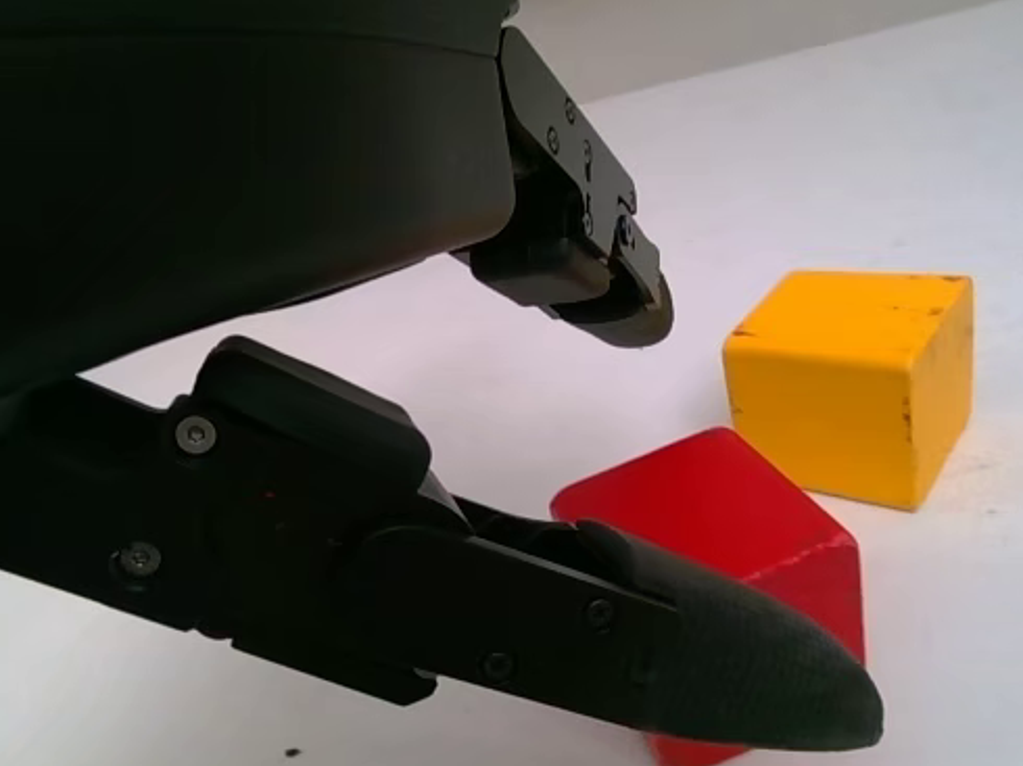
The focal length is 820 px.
Question: Looking through the camera, how would the red block at (704, 497) have to move, left/right, up/down and forward/back, to end up at the yellow block at (848, 366)?
Answer: 0.040 m right; 0.028 m up; 0.022 m forward.

Question: Does the yellow block at (848, 366) have a width above 0.1 m?
Answer: No.

